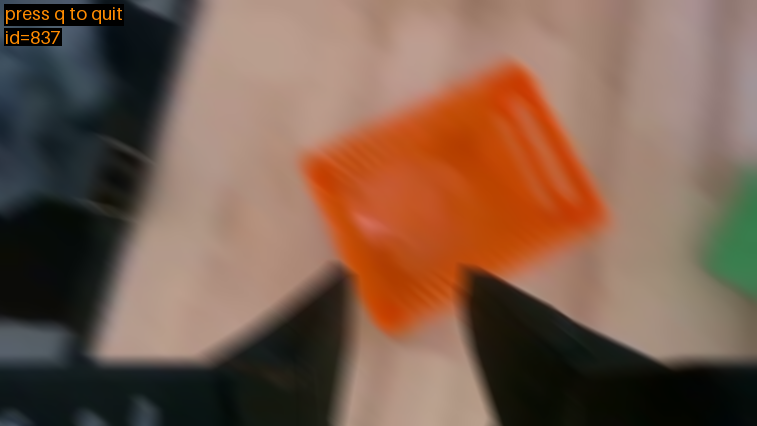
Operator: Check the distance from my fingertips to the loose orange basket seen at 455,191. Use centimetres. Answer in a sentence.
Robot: The straight-line distance between the gripper tips and the loose orange basket seen at 455,191 is 17.9 cm.
